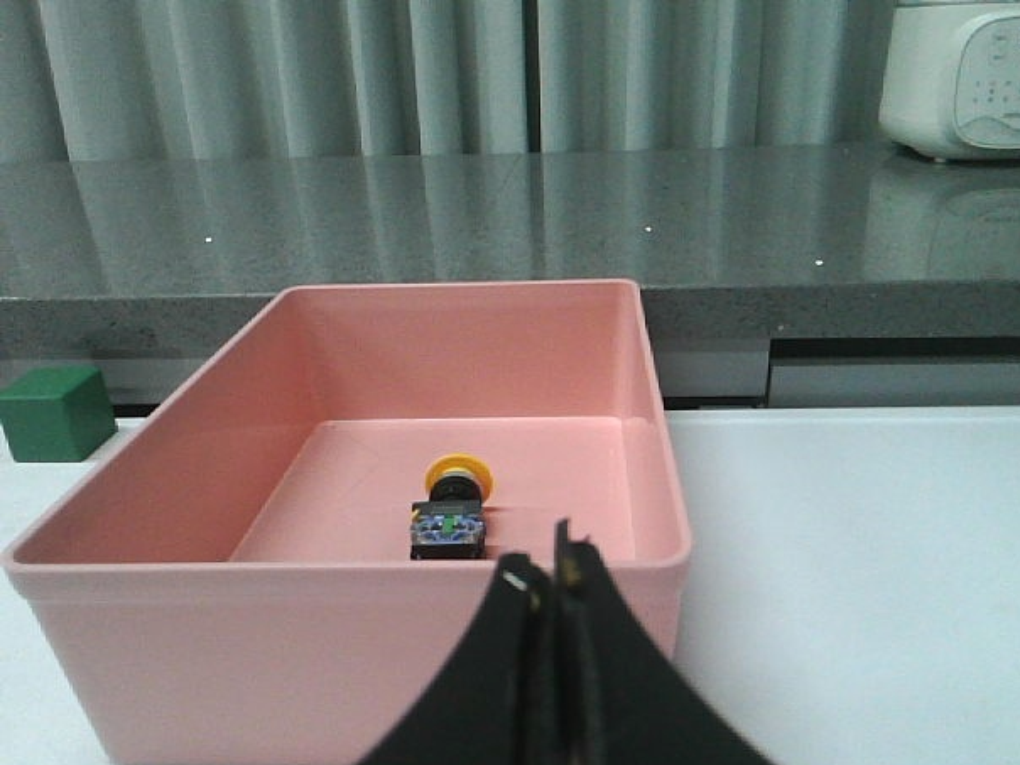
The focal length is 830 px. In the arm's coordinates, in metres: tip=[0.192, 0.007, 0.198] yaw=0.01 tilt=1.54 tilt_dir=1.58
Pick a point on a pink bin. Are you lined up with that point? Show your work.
Pink bin: pixel (340, 661)
Going straight down, the gripper lands: below the picture
Offset right in the picture: about -0.084 m
Offset up in the picture: about 0.146 m
Picture right, in the arm's axes = (cos(yaw), sin(yaw)) = (cos(0.01), sin(0.01)) = (1.000, 0.010)
Picture up, in the arm's axes = (-sin(yaw), cos(yaw)) = (-0.010, 1.000)
Move = offset right * picture right + offset up * picture up = -0.084 * (1.000, 0.010) + 0.146 * (-0.010, 1.000) = (-0.085, 0.145) m
Goal = tip + move = (0.192, 0.007) + (-0.085, 0.145) = (0.107, 0.152) m
Length of the move = sqrt((-0.085)^2 + 0.145^2) = 0.168 m
Lined up (within 0.02 m)? 0.168 >= 0.02, so no
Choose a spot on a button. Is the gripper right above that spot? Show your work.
Button: pixel (451, 512)
Going straight down, the gripper lands: below the picture
Offset right in the picture: about -0.059 m
Offset up in the picture: about 0.282 m
Picture right, in the arm's axes = (cos(yaw), sin(yaw)) = (cos(0.01), sin(0.01)) = (1.000, 0.010)
Picture up, in the arm's axes = (-sin(yaw), cos(yaw)) = (-0.010, 1.000)
Move = offset right * picture right + offset up * picture up = -0.059 * (1.000, 0.010) + 0.282 * (-0.010, 1.000) = (-0.062, 0.281) m
Goal = tip + move = (0.192, 0.007) + (-0.062, 0.281) = (0.130, 0.288) m
Length of the move = sqrt((-0.062)^2 + 0.281^2) = 0.288 m
Lined up (within 0.02 m)? 0.288 >= 0.02, so no
